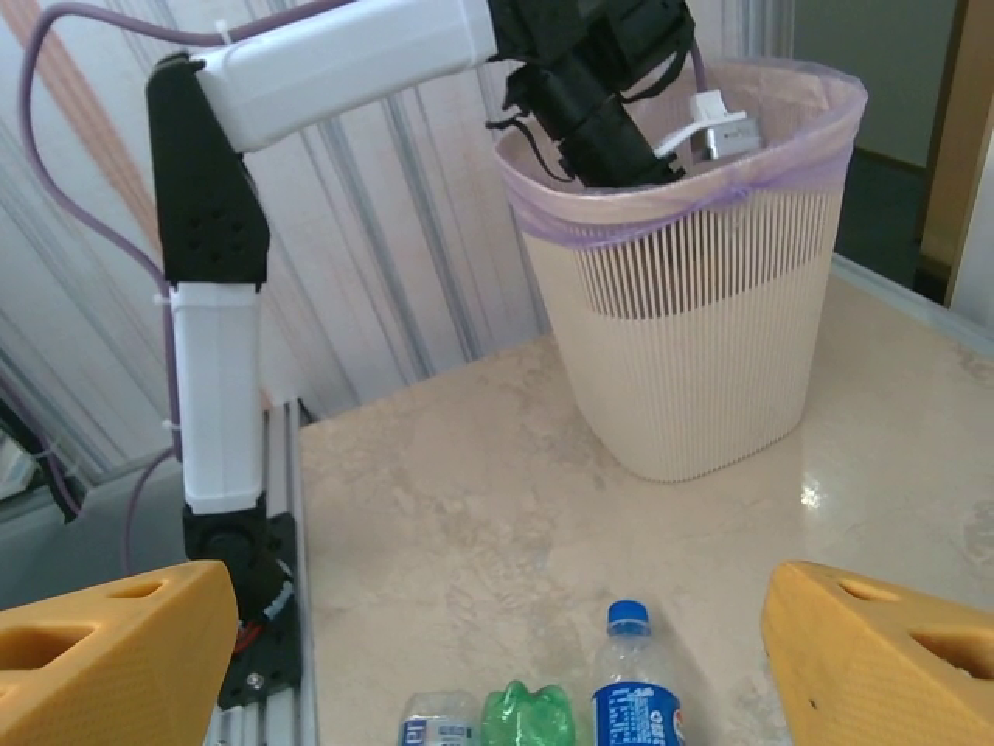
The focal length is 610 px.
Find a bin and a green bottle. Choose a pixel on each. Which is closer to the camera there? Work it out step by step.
Bin: pixel (698, 311), depth ≈ 45.0 cm
Green bottle: pixel (536, 718), depth ≈ 39.0 cm
Comparison: 39.0 < 45.0
Closer to the camera: green bottle
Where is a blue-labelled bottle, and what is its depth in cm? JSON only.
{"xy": [639, 707], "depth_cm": 37.8}
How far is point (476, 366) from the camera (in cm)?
80.9
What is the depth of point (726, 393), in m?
0.510
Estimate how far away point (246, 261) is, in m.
0.407
